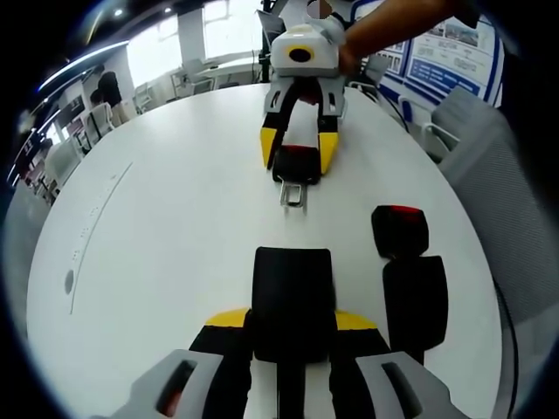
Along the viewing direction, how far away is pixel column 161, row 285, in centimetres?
13.3 centimetres

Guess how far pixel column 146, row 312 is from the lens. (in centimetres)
11.7 centimetres

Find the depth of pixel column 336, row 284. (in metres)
0.137 metres

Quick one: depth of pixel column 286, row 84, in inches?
7.2 inches

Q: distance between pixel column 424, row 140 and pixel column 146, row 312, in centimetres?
119.3 centimetres

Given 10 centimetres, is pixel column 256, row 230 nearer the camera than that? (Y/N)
N

